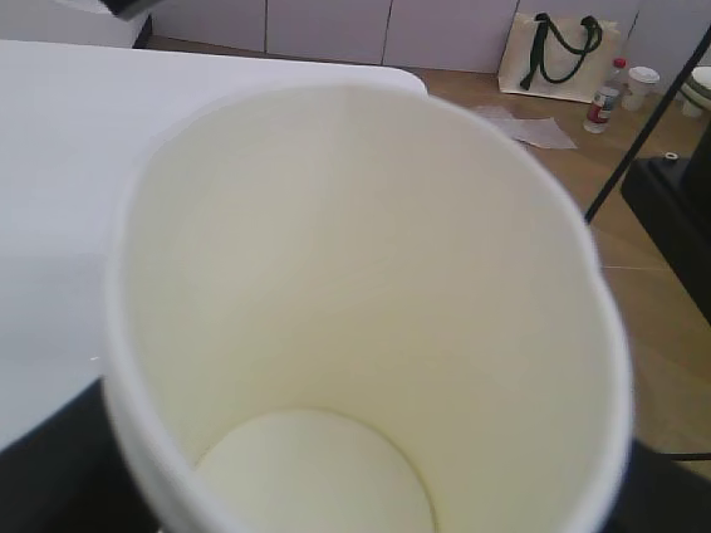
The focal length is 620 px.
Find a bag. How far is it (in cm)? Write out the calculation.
Pixel: (558, 58)
Endpoints: (505, 49), (611, 62)
Size in the image = √((611 − 505)² + (62 − 49)²) = 107 px
Actual size ≈ 36.3 cm
Distance from the camera = focal length × actual size / size in the image = 620 × 36.3 / 107 = 210.3 cm
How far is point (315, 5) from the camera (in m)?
1.988
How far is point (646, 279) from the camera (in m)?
1.435
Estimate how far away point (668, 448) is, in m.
1.096
